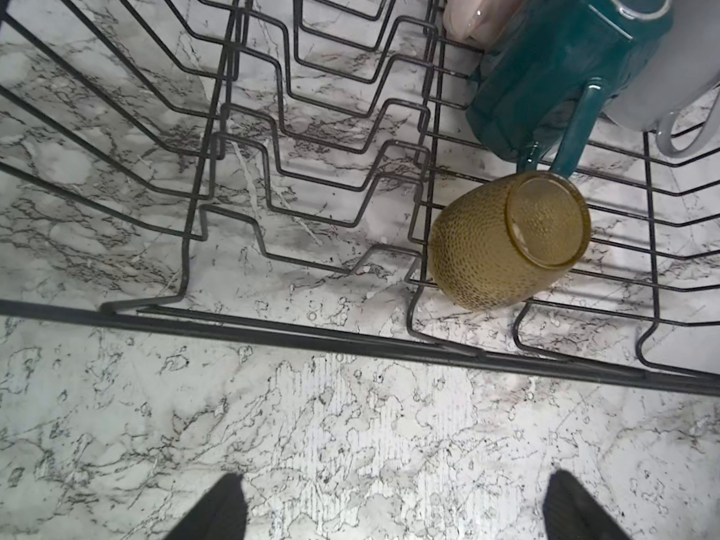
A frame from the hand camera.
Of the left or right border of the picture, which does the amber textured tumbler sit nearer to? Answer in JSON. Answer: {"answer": "right"}
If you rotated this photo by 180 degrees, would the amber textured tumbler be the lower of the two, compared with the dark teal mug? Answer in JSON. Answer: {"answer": "no"}
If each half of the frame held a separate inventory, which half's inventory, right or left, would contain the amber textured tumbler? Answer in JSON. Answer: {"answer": "right"}
